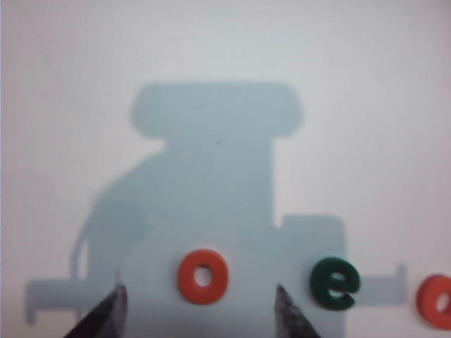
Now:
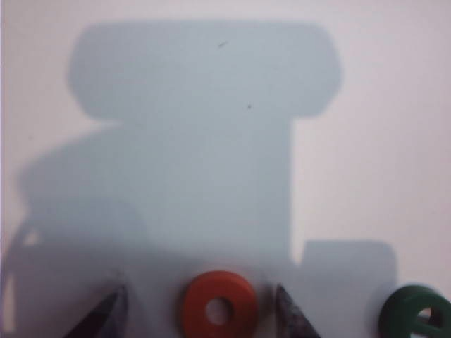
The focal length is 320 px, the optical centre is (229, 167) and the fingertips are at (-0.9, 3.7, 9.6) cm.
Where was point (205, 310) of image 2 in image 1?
[194, 273]
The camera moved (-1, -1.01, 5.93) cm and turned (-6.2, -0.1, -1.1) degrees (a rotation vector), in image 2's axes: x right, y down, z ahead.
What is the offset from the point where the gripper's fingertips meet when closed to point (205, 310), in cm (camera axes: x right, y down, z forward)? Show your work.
Same point in image 1: (194, 273)
Lens distortion: small
Corrected for the turn = (194, 273) rotated by (6.2, 0.1, 1.1) degrees = (194, 235)
Parallax in y = 235 - 310 = -75 px
Pixels from centre = 235 - 167 = 68 px
Depth = (focal length * move down - pixels from centre * move ahead) / parallax = (320 * (-1.01) - 68 * 5.93) / (-75) = (-323.2 - 403.24) / (-75) = -726.44 / (-75) = 9.7 cm
Right of the camera = (x - centre x) * depth / focal length = (205 - 229) * 9.7 / 320 = -0.7 cm
Down from the camera = (y - centre y) * depth / focal length = (310 - 167) * 9.7 / 320 = 4.3 cm
From the fingertips = (right, down, depth) - fingertips = (-0.7, 4.3, 9.7) - (-0.9, 3.7, 9.6) = (0.2, 0.6, 0.1) cm
Would closing now pinch that exact spot? yes
